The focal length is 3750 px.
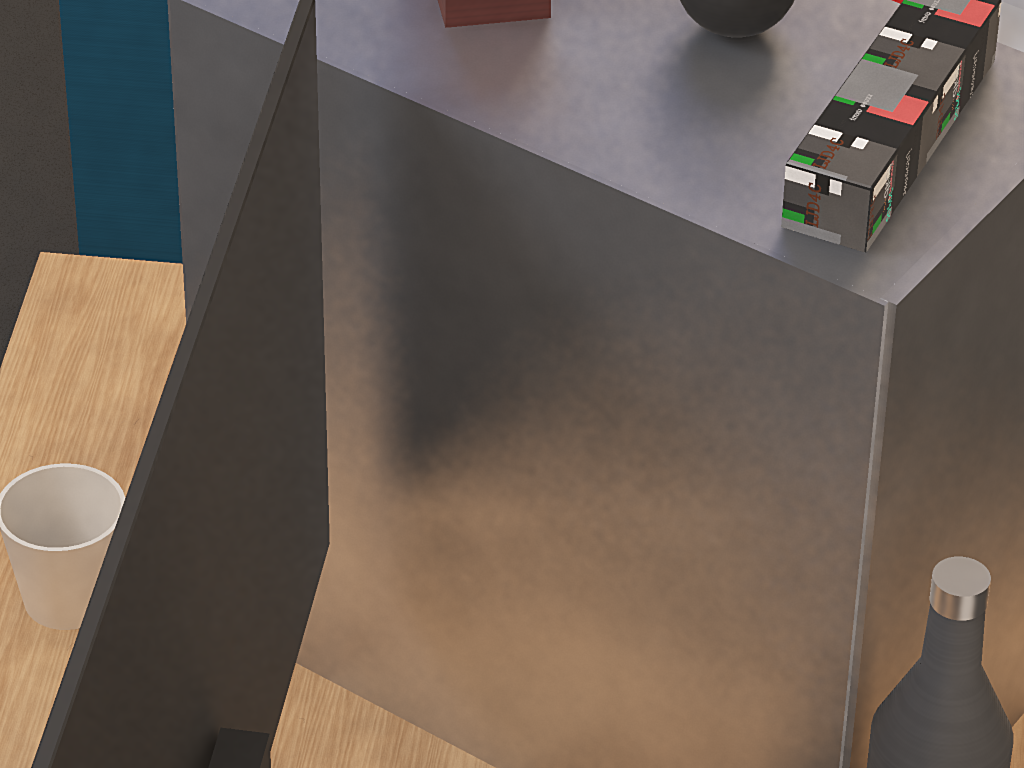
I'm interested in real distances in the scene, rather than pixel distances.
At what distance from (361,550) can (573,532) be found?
0.18 m

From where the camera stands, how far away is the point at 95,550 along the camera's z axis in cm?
227.2

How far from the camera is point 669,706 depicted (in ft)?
6.90

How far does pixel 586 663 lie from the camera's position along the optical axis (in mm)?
2128

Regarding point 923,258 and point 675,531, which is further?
point 675,531

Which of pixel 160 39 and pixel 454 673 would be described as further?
pixel 160 39

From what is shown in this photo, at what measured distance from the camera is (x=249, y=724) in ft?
6.43

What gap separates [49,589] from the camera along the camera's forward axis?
2290mm

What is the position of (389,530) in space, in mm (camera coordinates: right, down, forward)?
(-71, 85, 2171)

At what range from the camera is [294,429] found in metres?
2.00

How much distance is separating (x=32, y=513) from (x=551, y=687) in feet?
1.22

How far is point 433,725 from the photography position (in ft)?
7.38

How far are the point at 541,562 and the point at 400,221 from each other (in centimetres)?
22.0

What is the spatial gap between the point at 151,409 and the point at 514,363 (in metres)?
0.52

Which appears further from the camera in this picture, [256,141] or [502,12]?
[502,12]

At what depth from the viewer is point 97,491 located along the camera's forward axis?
2321mm

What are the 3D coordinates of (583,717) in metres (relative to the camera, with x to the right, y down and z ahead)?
(0.041, 0.192, 2.157)

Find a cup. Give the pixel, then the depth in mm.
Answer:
(59, 537), 2345 mm
